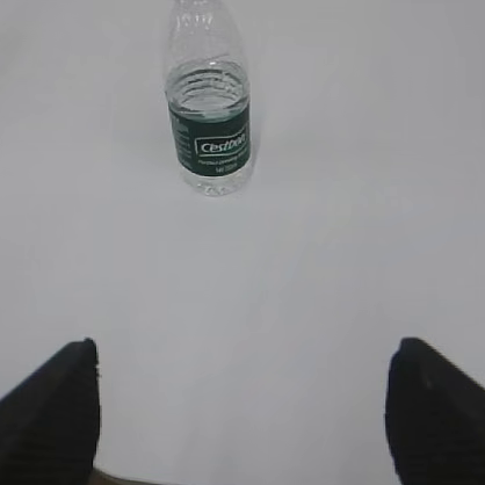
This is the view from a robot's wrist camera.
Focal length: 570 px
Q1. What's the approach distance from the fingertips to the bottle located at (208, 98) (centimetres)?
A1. Around 29.0cm forward.

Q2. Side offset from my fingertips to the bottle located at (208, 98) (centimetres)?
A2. Maybe 1.5cm to the left.

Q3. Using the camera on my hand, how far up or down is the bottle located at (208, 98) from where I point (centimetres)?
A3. Approximately 0.1cm up.

